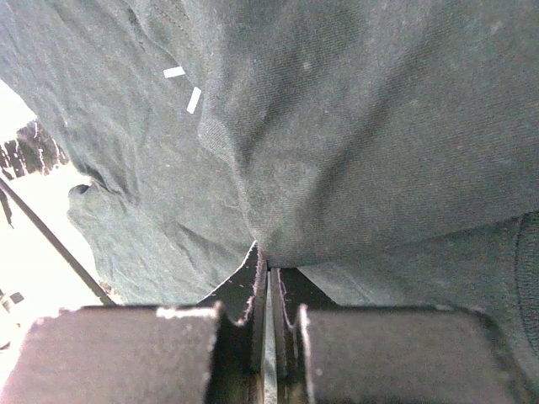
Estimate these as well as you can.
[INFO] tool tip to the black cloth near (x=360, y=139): 66 millimetres
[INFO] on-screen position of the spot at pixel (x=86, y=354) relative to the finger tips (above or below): below
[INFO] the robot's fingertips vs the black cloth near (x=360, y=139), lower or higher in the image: lower
